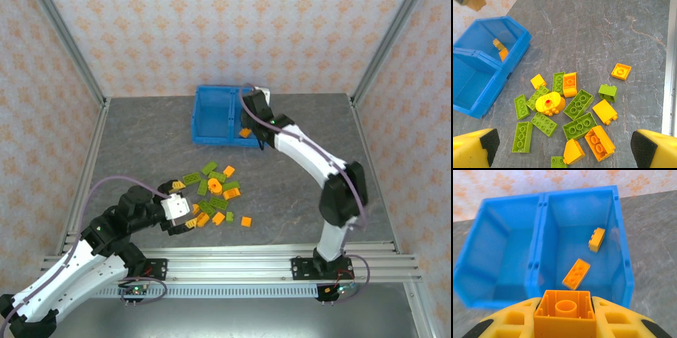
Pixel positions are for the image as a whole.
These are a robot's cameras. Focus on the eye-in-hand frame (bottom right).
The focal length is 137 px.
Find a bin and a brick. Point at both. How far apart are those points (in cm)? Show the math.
Bin: pixel (621, 239), depth ≈ 22.2 cm
Brick: pixel (565, 313), depth ≈ 7.1 cm
Offset in the image plane ≈ 10.4 cm
Depth offset = 22.2 - 7.1 = 15.1 cm
Straight-line distance = √(offset in the image plane² + depth offset²) = √(10.4² + 15.1²) = 18.3 cm
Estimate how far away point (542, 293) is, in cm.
22.6
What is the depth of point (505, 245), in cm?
38.2
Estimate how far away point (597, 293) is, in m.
0.293
